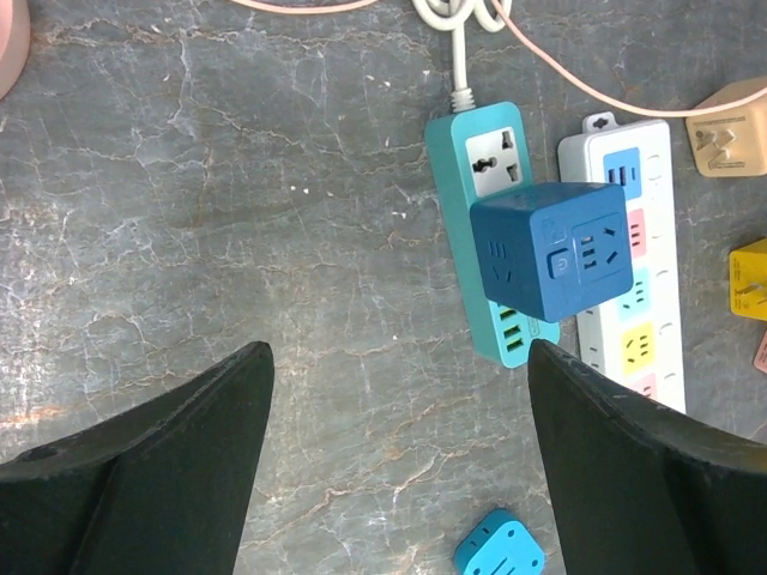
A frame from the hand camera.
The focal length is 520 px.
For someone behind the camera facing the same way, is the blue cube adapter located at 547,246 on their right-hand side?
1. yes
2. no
1
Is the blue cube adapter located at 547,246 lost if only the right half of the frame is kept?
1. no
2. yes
1
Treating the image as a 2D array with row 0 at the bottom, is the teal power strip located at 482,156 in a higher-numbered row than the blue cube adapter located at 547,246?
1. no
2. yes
2
